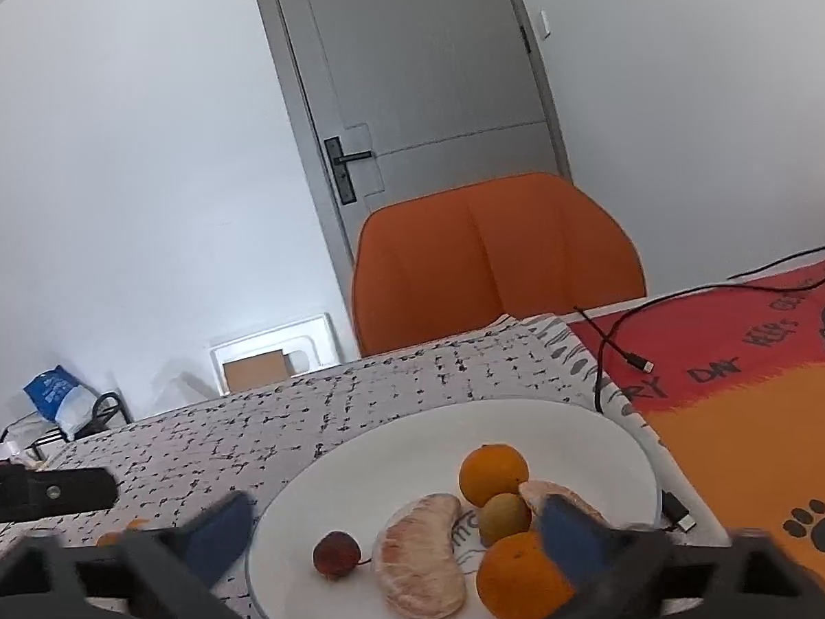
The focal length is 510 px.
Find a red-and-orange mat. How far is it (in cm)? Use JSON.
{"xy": [758, 431], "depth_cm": 27.3}
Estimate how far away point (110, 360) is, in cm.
185.2
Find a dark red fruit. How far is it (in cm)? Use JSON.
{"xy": [336, 554], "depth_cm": 24.9}
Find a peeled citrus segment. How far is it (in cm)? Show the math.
Location: (424, 569)
Endpoints: (372, 560), (456, 557)
Size in the image = sqrt((456 - 372)^2 + (560 - 557)^2) = 84 px
Physical size: about 4.0 cm
Depth = focal length * physical size / size in the image = 510 * 4.0 / 84 = 24.3 cm
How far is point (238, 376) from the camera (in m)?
1.83
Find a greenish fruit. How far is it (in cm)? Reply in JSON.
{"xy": [507, 516], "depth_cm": 23.9}
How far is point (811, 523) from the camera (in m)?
0.19
